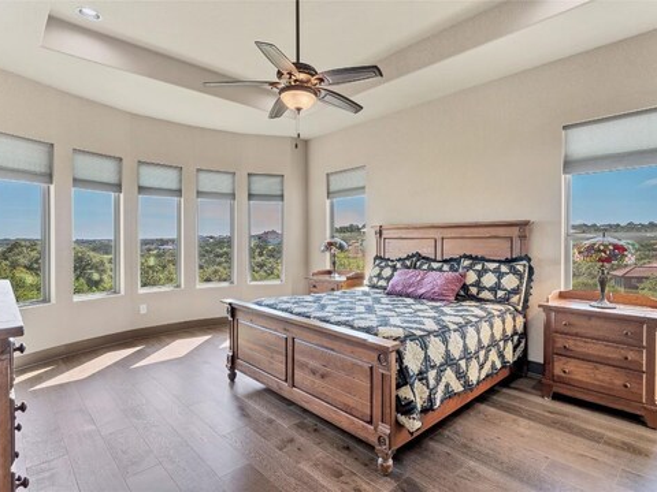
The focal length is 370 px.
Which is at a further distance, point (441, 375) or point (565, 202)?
point (565, 202)

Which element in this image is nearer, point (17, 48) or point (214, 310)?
point (17, 48)

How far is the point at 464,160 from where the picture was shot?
3.93 m

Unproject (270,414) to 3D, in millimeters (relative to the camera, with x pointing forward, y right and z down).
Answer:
(2792, -421, 1257)

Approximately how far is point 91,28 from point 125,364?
3148 mm

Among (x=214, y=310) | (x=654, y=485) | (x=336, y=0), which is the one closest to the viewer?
(x=654, y=485)

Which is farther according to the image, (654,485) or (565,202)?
(565,202)

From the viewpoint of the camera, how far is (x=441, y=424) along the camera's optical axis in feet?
8.44

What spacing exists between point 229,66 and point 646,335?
4410 millimetres

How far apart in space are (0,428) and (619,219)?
13.2ft

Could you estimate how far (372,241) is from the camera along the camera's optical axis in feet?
16.4

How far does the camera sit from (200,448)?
2.38 m

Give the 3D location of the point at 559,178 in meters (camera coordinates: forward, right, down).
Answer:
(3.25, 2.11, -0.62)

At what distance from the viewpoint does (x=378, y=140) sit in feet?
16.0

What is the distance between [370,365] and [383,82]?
9.48 feet

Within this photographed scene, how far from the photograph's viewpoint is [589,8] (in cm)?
250

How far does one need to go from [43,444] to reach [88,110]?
11.6 ft

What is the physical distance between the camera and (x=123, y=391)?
3264mm

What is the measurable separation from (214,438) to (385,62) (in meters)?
3.64

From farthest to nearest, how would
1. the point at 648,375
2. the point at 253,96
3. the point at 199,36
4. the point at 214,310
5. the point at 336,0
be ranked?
the point at 214,310 → the point at 253,96 → the point at 199,36 → the point at 336,0 → the point at 648,375

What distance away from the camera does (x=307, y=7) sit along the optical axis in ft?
9.71

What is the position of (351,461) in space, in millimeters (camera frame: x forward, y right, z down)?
(2188, 141, 1275)

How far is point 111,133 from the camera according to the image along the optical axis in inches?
182
